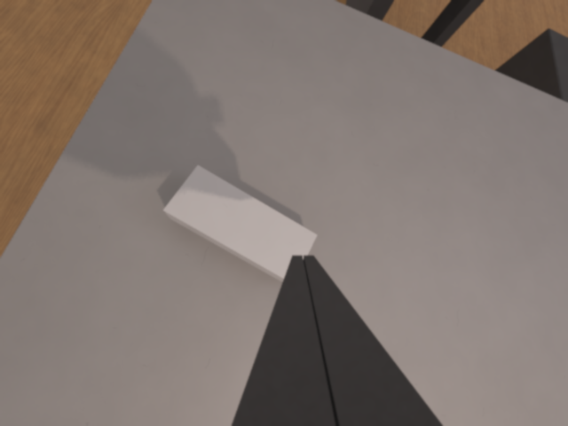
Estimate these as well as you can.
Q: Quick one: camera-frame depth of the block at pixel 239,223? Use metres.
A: 0.209 m
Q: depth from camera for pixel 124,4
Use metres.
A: 1.120 m
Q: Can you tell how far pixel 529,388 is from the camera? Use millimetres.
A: 262 mm
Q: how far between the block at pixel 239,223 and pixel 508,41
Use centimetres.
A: 263.5 cm
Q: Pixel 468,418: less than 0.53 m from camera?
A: Yep
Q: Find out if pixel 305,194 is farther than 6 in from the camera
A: Yep
